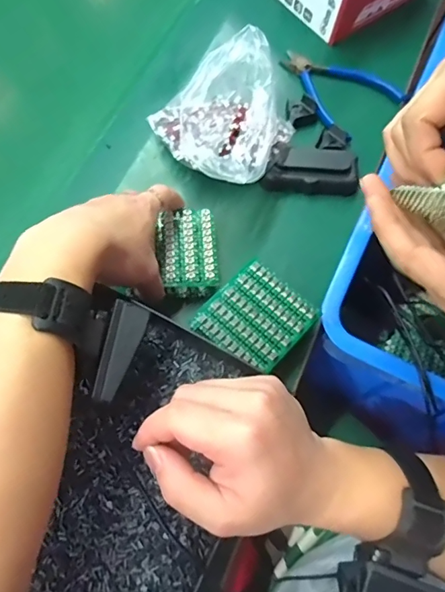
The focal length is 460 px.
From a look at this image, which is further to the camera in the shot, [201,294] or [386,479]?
[201,294]

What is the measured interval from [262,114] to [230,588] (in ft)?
1.625

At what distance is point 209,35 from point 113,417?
50.6cm

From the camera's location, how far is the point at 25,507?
8.93 inches

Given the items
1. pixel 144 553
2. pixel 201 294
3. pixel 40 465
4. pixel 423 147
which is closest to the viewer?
pixel 40 465

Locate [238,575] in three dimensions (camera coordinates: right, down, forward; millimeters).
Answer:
(17, 310, 514)

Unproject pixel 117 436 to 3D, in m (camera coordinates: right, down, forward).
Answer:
(-0.080, 0.108, 0.355)

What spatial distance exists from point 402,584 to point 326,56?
595mm

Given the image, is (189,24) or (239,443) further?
(189,24)

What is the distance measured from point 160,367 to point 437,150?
9.64 inches

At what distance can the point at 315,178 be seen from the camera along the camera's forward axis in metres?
0.496

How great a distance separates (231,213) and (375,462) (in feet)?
0.988

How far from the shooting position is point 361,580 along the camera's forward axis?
0.958 feet

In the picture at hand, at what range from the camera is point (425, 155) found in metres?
0.289

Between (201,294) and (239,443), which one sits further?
(201,294)

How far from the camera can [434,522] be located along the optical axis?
29.8cm

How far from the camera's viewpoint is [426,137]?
0.285m

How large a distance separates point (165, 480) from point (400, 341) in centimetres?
40.3

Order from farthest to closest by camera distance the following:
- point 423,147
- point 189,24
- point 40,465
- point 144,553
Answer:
point 189,24, point 144,553, point 423,147, point 40,465

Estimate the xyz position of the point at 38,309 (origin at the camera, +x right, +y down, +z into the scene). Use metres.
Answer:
(-0.104, 0.007, 0.262)

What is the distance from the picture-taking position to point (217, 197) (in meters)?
0.517

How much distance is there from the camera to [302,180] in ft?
1.632

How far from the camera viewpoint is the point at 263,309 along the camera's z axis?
42.1 cm
